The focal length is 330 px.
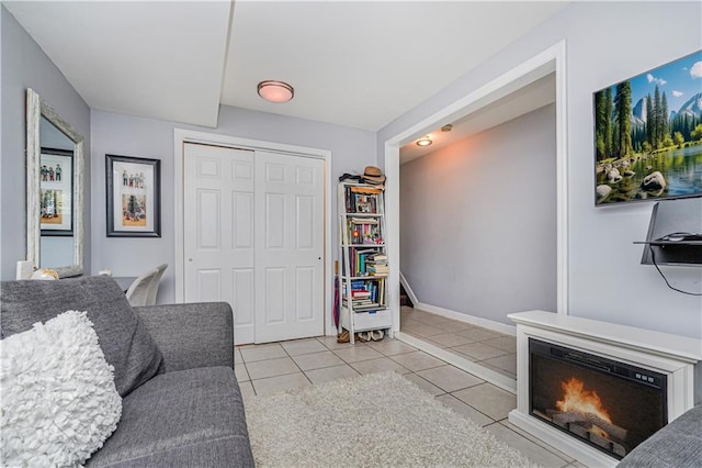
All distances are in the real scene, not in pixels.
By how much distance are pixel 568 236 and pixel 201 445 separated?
6.77 ft

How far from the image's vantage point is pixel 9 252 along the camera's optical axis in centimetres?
168

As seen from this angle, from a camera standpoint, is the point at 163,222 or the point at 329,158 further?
the point at 329,158

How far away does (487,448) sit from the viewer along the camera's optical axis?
168cm

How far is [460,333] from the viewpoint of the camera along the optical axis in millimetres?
3801

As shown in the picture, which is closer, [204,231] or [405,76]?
[405,76]

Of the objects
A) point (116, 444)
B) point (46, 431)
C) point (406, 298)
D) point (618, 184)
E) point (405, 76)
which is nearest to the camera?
point (46, 431)

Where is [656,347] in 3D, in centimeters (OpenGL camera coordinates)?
(123, -46, -134)

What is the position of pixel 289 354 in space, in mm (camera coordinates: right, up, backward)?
(-598, -1159, -3207)

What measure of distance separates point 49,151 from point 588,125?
3224 mm

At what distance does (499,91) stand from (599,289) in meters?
1.54

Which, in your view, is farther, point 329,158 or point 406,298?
point 406,298

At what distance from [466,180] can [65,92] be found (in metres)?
4.12

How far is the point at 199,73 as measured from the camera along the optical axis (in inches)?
91.8

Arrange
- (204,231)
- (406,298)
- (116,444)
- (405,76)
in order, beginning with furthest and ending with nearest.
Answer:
1. (406,298)
2. (204,231)
3. (405,76)
4. (116,444)

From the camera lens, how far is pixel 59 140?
221cm

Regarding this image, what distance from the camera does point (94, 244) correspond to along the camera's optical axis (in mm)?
2893

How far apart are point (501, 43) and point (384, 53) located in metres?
0.82

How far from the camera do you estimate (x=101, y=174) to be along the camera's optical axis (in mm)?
2922

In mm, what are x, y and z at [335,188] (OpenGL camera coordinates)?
(-184, 527, -3850)

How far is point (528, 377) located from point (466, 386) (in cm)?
68

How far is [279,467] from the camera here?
156cm

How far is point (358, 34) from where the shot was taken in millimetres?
2232
